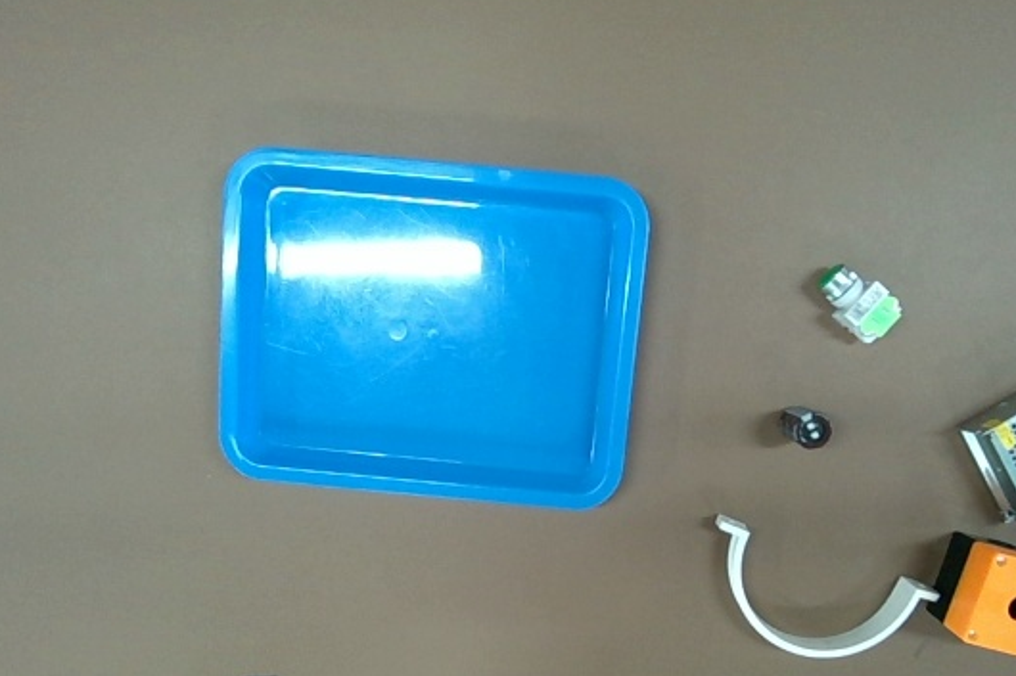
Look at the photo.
Ignore everything else; how wide is the blue tray?
about 0.334 m
distance from camera to the blue tray?
about 0.618 m
